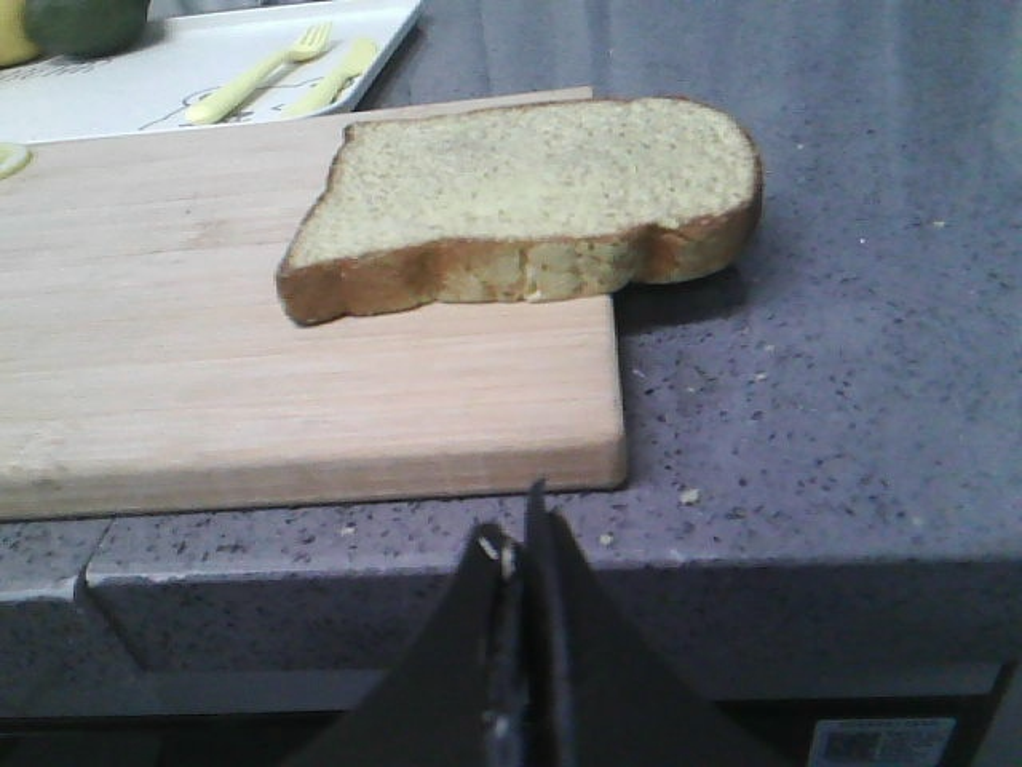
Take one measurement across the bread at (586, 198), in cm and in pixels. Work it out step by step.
True span ≈ 13.8 cm
Edges: (301, 226), (761, 181)
Span in the image = sqrt((761 - 301)^2 + (226 - 181)^2) = 462 px
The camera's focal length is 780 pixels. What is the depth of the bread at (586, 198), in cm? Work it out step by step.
Depth = focal length * true span / span in the image = 780 * 13.8 / 462 = 23.3 cm
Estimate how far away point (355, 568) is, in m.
0.174
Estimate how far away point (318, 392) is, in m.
0.201
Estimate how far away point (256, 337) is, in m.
0.225
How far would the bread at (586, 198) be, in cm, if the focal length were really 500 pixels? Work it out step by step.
Depth = focal length * true span / span in the image = 500 * 13.8 / 462 = 14.9 cm
